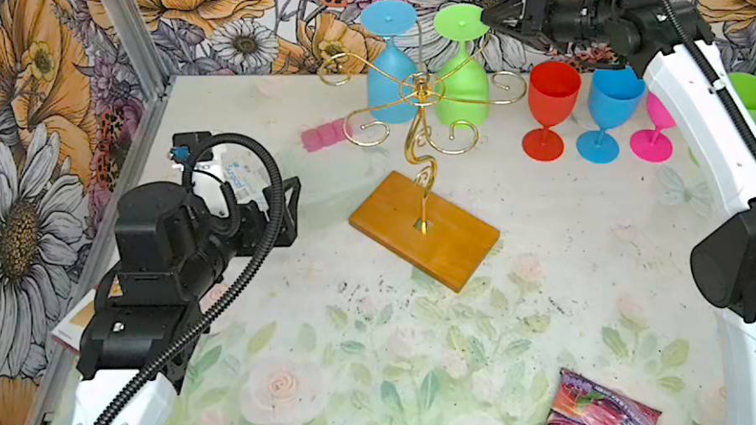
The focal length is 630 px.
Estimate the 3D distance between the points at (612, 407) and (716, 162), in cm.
40.1
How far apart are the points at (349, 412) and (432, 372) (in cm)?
12.3
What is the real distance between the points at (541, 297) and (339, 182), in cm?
38.7
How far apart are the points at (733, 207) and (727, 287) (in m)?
0.078
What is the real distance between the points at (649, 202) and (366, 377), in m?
0.539
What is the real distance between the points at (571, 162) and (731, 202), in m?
0.545
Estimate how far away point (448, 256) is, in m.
0.980
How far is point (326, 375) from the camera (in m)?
0.878
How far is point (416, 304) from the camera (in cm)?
94.4
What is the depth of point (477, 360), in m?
0.889
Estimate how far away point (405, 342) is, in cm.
90.7
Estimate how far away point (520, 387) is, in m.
0.868
